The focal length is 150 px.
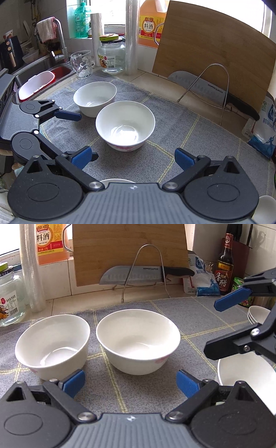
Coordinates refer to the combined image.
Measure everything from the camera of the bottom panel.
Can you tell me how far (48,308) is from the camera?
1.168ft

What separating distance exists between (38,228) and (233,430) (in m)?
0.49

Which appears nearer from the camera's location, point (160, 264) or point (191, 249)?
point (160, 264)

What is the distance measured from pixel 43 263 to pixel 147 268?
0.945 ft

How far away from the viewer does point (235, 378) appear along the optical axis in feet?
0.70

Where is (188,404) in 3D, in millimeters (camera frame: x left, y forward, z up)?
(-26, 70, -35)

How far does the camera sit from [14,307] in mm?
275

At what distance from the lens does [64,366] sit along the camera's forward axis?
0.528 ft

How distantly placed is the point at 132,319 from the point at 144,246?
24.4cm

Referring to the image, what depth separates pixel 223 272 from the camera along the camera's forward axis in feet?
1.56

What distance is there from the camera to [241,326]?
0.35m

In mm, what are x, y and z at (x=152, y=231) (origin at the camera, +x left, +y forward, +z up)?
(-45, 369, 298)

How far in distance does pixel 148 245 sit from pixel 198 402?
0.41m

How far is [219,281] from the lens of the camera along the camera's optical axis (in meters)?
0.51

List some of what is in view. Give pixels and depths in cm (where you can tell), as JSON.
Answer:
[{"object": "salt bag", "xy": [202, 278], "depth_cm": 46.8}, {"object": "cutting board", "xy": [128, 240], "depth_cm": 34.8}, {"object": "dark sauce bottle", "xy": [225, 264], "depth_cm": 45.8}, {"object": "wire rack", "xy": [133, 266]}, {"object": "pink-flowered bowl", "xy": [138, 342], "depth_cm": 26.3}, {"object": "green-lidded tub", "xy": [238, 283]}]

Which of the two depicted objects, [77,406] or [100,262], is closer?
[77,406]

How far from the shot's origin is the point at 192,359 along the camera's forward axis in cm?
25.0

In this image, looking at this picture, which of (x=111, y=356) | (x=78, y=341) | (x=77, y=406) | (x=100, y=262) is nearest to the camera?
(x=77, y=406)
